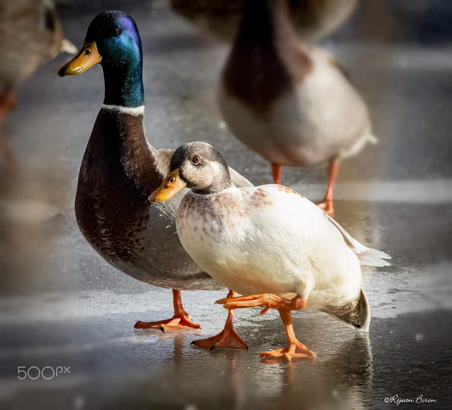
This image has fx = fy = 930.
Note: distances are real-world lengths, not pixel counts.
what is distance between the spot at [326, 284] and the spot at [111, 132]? about 31.6 centimeters
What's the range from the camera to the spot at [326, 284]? about 108.0 centimeters
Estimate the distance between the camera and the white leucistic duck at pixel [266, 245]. about 103.1 centimeters
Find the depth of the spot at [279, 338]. about 114.7 centimeters
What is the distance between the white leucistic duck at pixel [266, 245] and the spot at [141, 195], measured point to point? about 18.2 centimeters
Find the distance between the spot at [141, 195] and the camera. about 112.2 centimeters
